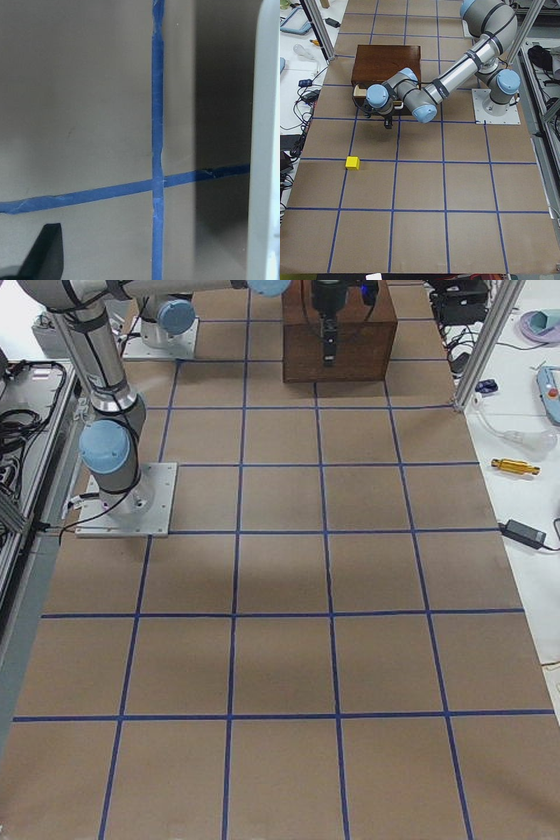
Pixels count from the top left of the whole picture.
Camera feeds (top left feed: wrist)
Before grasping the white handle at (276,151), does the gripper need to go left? no
